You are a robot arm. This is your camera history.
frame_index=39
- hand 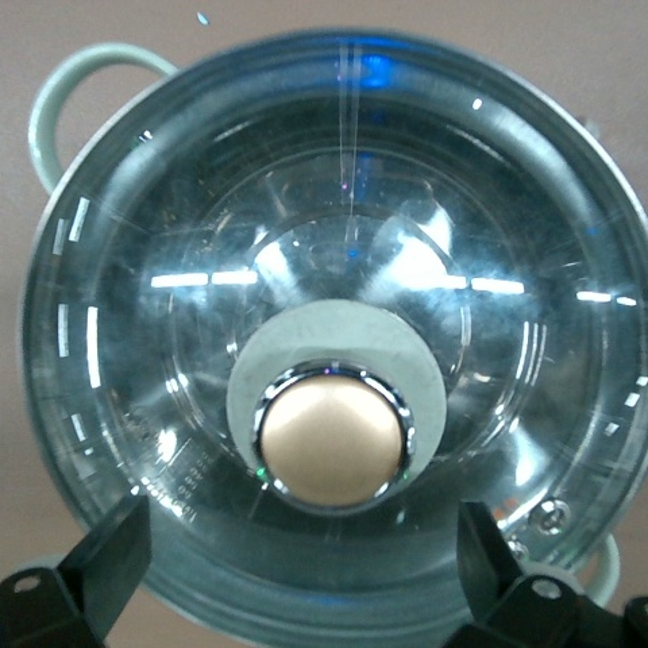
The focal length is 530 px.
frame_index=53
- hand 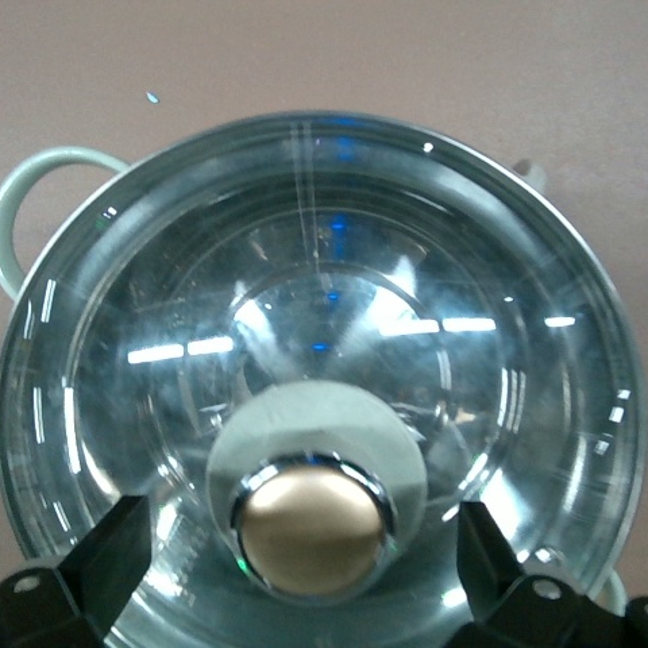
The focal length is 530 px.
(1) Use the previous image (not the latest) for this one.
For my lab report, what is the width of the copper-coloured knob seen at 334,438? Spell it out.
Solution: four centimetres
